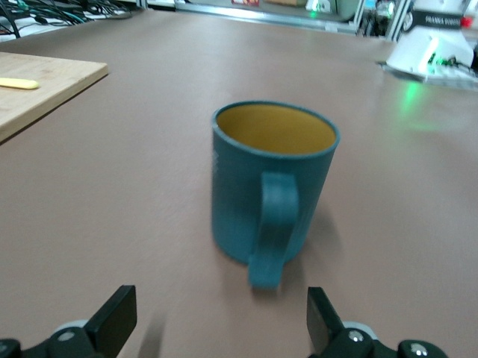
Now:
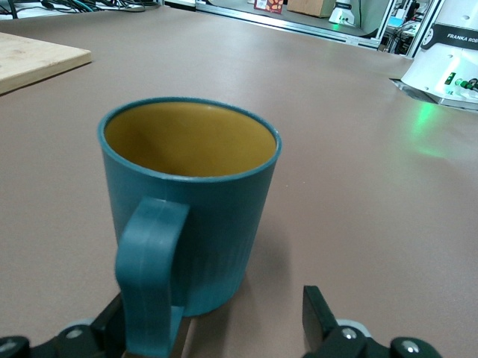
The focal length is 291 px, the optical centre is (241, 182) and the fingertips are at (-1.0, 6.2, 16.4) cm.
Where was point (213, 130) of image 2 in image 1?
[286, 123]
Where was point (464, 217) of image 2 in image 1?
[461, 178]
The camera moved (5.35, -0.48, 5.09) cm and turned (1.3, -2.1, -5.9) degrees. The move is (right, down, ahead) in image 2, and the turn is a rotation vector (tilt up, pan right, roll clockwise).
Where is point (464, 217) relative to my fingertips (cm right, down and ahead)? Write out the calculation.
Same point in image 1: (461, 178)
Lens distortion: small, but the parallax is too slight for a reliable depth
Estimated depth ~ 28.6 cm
Right of the camera ~ 22.2 cm
Down from the camera ~ 3.5 cm
From the fingertips = (right, down, depth) - fingertips = (22.2, 3.5, 28.6) - (-1.0, 6.2, 16.4) = (23.2, -2.7, 12.2) cm
Between the fingers? no
